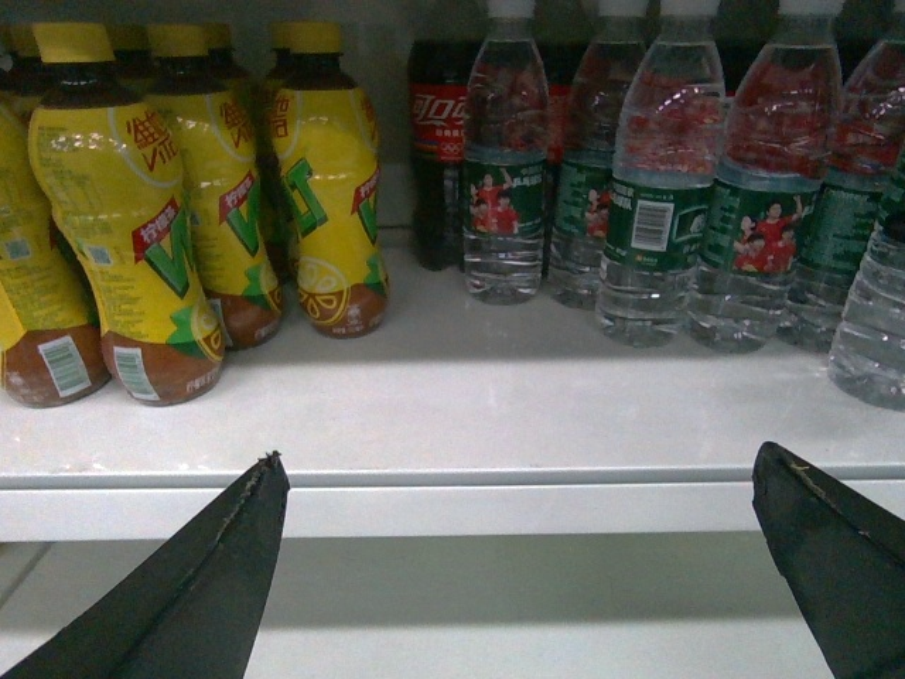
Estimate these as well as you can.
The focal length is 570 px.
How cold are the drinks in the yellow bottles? I can't tell their temperature from a photo.
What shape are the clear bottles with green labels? They are roughly cylindrical, tapering toward a narrow neck at the top.
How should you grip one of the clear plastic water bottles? Gently around the body, keeping it upright.
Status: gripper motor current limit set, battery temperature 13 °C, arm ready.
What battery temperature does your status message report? 13 °C
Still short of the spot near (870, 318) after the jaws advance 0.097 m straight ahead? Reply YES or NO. YES
